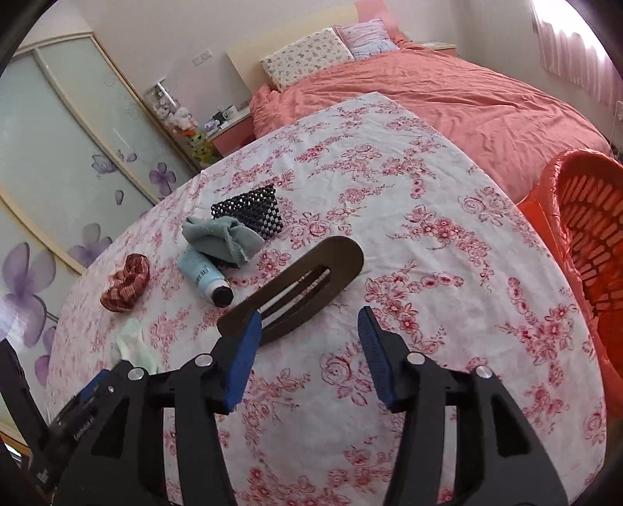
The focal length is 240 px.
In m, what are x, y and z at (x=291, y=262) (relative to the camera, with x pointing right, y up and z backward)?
(-0.014, -0.006, -0.180)

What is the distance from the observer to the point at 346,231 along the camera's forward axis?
0.18 m

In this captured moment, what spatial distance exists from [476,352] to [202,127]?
2380 mm

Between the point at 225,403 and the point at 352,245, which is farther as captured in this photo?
the point at 352,245

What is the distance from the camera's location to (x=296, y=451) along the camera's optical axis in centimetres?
10.0

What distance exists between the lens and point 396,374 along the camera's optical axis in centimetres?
7.2

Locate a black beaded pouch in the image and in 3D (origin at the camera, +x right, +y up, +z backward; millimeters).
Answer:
(249, 210), at (-57, 41, -218)

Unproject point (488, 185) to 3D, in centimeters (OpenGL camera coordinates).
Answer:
(13.9, 5.3, -14.4)

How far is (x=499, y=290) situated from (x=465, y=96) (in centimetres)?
101.2

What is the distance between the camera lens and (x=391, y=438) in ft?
0.29

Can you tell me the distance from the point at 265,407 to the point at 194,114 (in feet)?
7.83

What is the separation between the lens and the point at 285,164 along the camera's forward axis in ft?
0.88

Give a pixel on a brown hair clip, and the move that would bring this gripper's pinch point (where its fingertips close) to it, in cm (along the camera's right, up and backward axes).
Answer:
[296,288], offset (-0.9, 1.6, -1.5)

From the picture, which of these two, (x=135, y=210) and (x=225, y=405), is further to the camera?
(x=135, y=210)

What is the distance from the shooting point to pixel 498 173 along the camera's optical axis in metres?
0.41

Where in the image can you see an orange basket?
(592, 234)

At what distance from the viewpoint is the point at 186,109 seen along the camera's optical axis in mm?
1644

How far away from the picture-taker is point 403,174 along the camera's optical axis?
7.31 inches

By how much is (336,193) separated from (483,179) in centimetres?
12.9

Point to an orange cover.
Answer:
(448, 93)

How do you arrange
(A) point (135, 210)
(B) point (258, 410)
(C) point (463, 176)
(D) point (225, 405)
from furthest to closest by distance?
(A) point (135, 210)
(C) point (463, 176)
(B) point (258, 410)
(D) point (225, 405)
